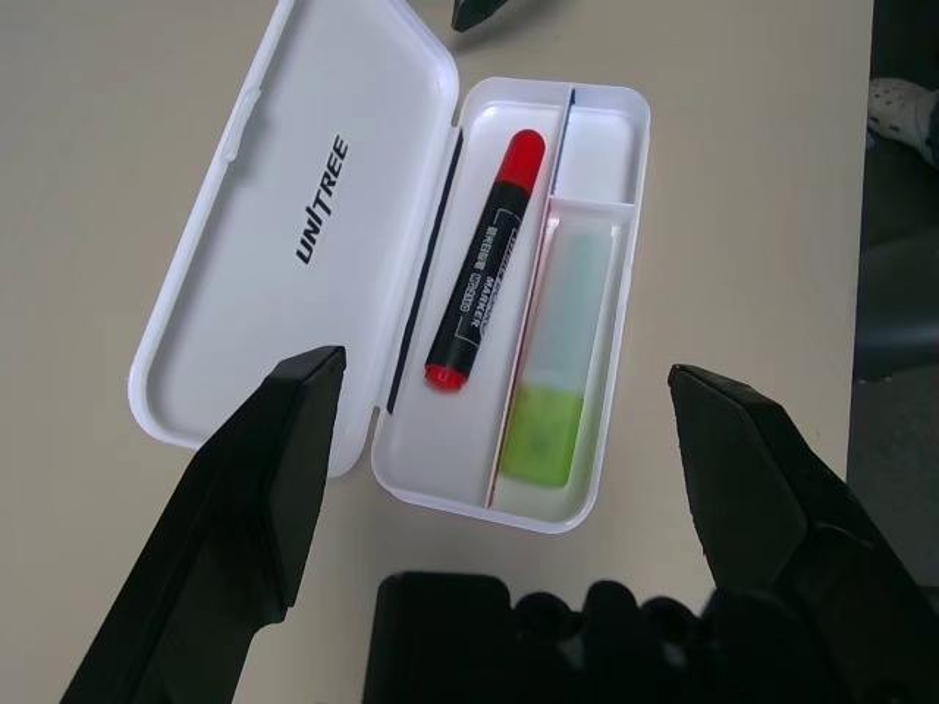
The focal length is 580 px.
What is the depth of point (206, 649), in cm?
7.2
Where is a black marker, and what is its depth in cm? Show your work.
Pixel: (461, 330)
Edge pixels: (466, 252), (505, 267)
Size in the image = √((505 − 466)² + (267 − 252)²) = 42 px
True size ≈ 1.7 cm
Distance from the camera = focal length × true size / size in the image = 580 × 1.7 / 42 = 23.5 cm
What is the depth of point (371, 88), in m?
0.239
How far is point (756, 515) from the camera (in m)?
0.086
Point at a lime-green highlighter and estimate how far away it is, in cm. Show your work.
Pixel: (546, 409)
Edge pixels: (525, 347), (591, 360)
Size in the image = √((591 − 525)² + (360 − 347)²) = 67 px
True size ≈ 2.7 cm
Distance from the camera = focal length × true size / size in the image = 580 × 2.7 / 67 = 23.4 cm
